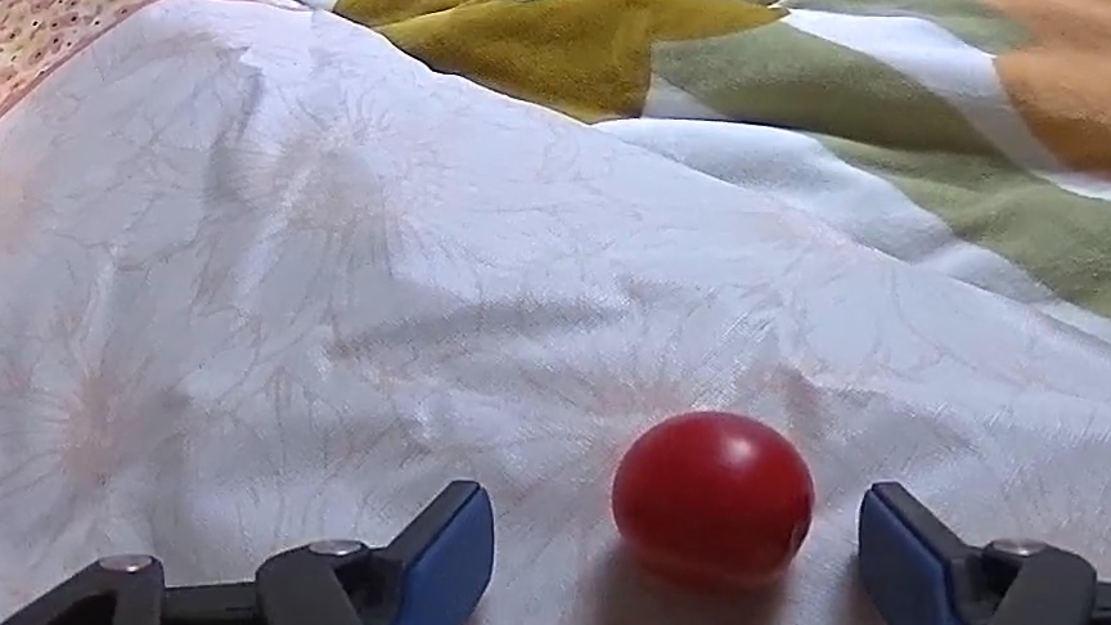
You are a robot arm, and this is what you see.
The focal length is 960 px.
Operator: For a 8 cm opening, is the small red tomato narrow enough?
a. No b. Yes
Robot: b. Yes
Operator: Give me the depth of the small red tomato.
a. 24.1 cm b. 14.9 cm
Robot: b. 14.9 cm
